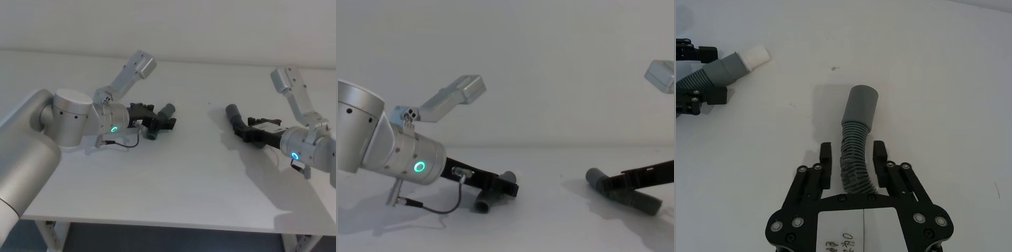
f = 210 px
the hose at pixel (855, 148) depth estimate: 158 millimeters
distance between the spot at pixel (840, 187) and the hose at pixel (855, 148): 44 millimeters
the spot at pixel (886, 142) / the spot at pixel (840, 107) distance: 55 millimeters
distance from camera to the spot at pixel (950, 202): 171 millimeters
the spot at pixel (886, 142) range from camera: 191 millimeters
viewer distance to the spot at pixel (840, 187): 181 millimeters
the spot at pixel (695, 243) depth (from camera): 169 millimeters
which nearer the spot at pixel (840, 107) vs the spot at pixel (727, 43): the spot at pixel (840, 107)
